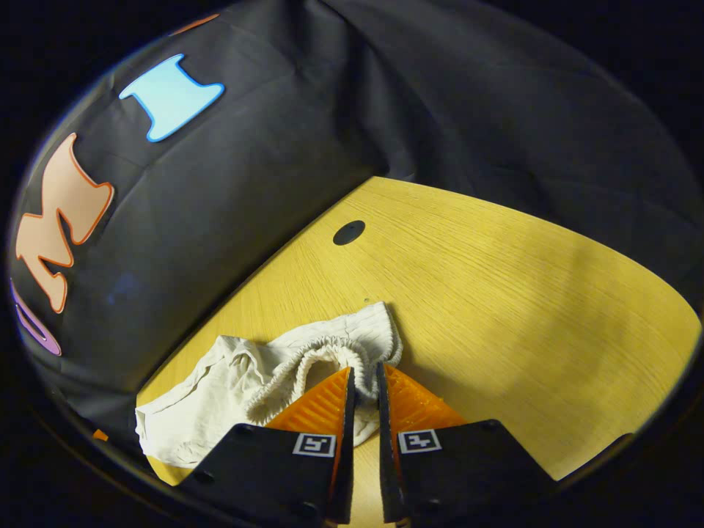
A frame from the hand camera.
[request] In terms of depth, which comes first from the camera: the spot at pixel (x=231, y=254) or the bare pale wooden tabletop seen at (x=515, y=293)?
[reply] the bare pale wooden tabletop seen at (x=515, y=293)
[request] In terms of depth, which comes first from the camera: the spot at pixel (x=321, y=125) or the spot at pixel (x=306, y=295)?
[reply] the spot at pixel (x=306, y=295)
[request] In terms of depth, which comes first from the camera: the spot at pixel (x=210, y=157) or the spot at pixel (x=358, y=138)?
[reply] the spot at pixel (x=210, y=157)
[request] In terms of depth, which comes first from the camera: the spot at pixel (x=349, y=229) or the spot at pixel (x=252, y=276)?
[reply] the spot at pixel (x=349, y=229)
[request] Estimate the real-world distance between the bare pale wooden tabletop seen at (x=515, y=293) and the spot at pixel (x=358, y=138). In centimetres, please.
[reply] about 44 centimeters
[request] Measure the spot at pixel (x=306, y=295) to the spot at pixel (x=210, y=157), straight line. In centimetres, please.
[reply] about 32 centimeters
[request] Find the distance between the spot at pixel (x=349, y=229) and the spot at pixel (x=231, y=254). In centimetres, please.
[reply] about 24 centimeters
